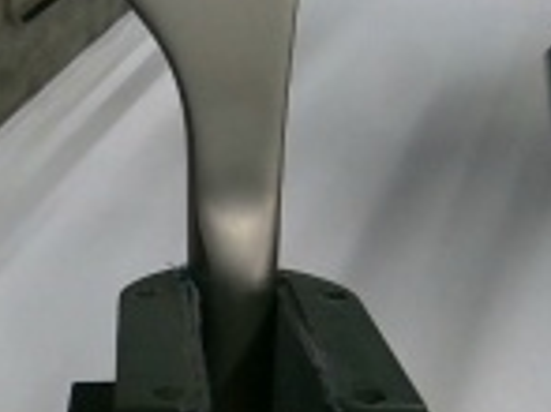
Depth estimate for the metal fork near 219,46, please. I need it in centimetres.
Maybe 9.7 centimetres.
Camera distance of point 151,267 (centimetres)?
I'd say 22.7 centimetres.
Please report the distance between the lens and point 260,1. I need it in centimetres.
Depth: 9.7 centimetres.
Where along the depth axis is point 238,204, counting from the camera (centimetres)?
It's 9.7 centimetres away.
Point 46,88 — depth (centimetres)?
Roughly 27.6 centimetres.
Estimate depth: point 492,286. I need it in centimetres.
24.5 centimetres, roughly.
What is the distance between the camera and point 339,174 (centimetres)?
Maybe 27.0 centimetres.
